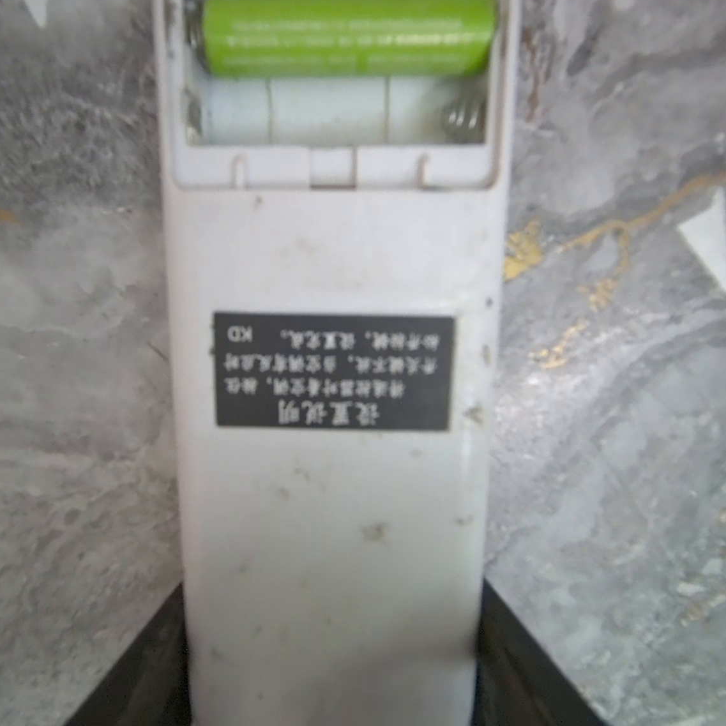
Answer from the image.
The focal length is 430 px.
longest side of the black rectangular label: 4 centimeters
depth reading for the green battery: 6 centimeters
